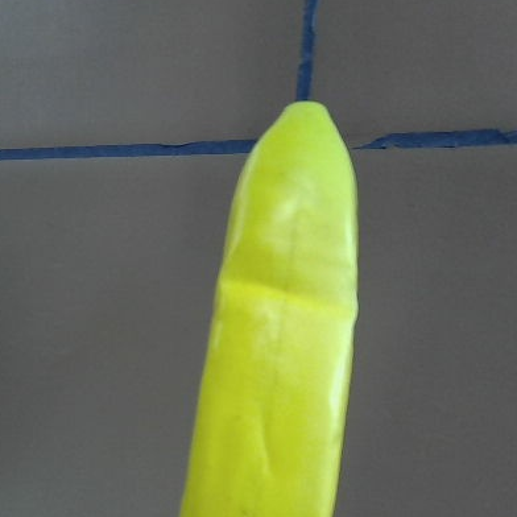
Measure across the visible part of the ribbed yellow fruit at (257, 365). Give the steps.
Real size ≈ 3.0 cm
Edge pixels: (207, 359), (348, 378)
Size in pixels = √((348 − 207)² + (378 − 359)²) = 142 px
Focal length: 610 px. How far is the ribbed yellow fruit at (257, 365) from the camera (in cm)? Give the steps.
Depth = focal length × real size / size in pixels = 610 × 3.0 / 142 = 12.9 cm
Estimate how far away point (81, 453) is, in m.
0.49
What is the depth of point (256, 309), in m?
0.13
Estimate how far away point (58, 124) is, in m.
0.53
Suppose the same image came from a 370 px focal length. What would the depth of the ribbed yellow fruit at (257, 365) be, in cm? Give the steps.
Depth = focal length × real size / size in pixels = 370 × 3.0 / 142 = 7.8 cm
